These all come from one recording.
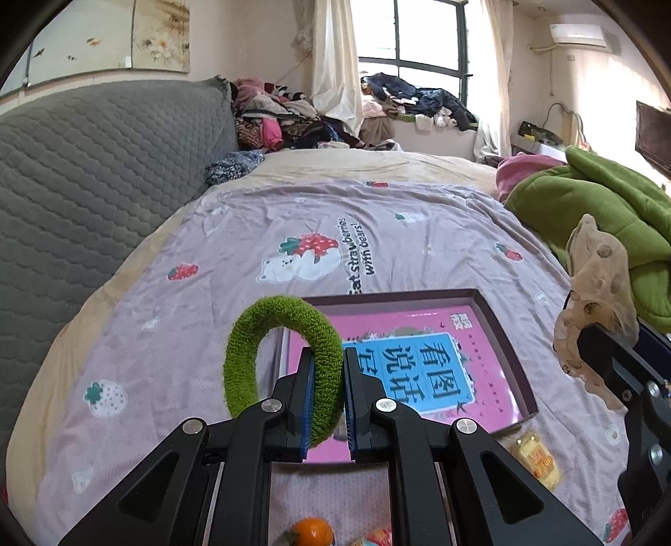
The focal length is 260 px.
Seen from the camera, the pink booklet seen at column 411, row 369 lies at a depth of thirty centimetres.
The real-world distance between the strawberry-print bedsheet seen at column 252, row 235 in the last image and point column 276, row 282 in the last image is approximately eighteen centimetres.
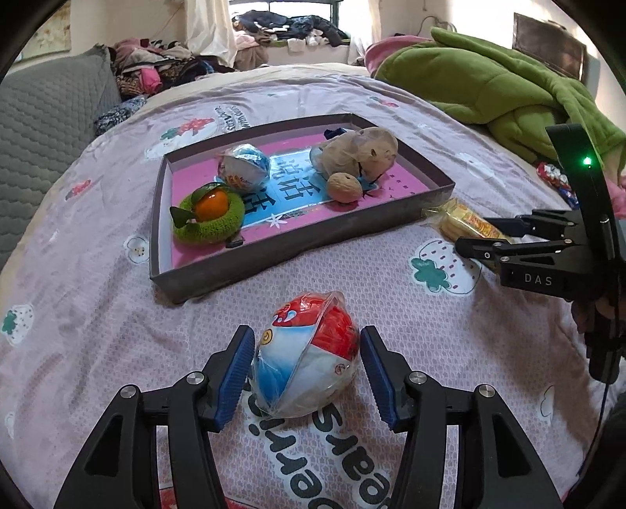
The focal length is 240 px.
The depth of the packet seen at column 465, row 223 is nineteen centimetres.
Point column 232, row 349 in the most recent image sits nine centimetres from the camera.
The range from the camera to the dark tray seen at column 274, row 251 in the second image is eighteen centimetres.
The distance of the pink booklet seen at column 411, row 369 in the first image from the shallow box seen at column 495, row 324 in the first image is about fifteen centimetres.
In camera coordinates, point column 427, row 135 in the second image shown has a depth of thirty-six centimetres.
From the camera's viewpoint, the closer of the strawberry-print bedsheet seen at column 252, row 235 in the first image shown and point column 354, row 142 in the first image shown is the strawberry-print bedsheet seen at column 252, row 235 in the first image shown.
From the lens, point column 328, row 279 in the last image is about eighteen centimetres away.
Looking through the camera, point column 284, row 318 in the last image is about eleven centimetres away.
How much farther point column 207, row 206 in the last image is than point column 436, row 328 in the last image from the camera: four centimetres.
